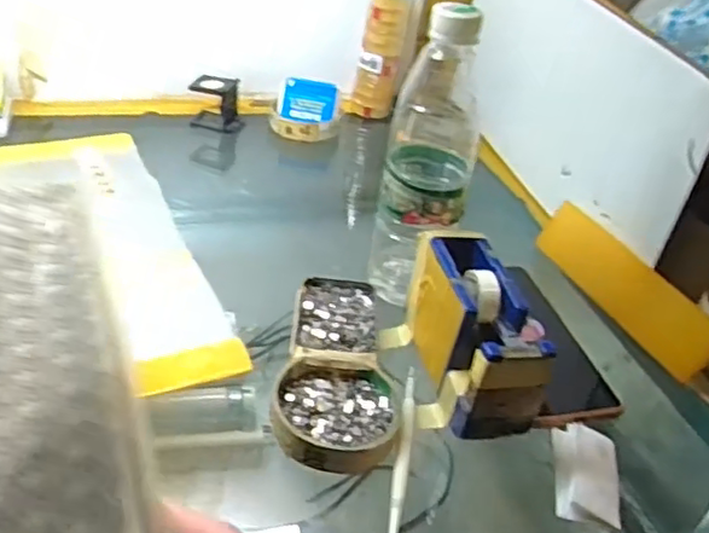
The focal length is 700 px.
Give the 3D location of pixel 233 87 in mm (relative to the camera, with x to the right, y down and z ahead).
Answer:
(-136, -200, 771)

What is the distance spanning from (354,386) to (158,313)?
15.8 centimetres

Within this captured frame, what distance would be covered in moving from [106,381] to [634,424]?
49.0 centimetres

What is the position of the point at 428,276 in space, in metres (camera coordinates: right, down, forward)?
(0.052, 0.007, 0.497)

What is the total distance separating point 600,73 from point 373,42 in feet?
0.908

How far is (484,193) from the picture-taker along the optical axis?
29.82 inches

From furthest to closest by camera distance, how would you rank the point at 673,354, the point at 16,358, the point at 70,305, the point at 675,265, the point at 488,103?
the point at 488,103
the point at 675,265
the point at 673,354
the point at 70,305
the point at 16,358

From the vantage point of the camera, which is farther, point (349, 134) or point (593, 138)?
point (349, 134)

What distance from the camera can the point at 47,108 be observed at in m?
0.771

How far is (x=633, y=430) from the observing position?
2.192 ft

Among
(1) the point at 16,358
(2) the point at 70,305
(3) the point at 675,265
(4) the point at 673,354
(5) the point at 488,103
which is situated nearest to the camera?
(1) the point at 16,358

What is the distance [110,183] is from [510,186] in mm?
417

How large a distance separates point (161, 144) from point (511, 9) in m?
0.433

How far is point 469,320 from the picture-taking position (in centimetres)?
44.3

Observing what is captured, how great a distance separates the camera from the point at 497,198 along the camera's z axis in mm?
747

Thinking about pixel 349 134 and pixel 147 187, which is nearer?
pixel 147 187

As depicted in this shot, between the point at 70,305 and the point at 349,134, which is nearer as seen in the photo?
the point at 70,305

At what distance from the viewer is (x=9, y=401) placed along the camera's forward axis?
1.319 ft

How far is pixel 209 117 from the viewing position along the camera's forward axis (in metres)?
0.791

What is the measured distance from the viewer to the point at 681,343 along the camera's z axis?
541 millimetres

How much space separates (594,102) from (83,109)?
1.800 ft

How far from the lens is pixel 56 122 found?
0.787 metres

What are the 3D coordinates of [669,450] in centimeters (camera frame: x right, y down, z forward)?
(26.9, 15.7, 61.1)
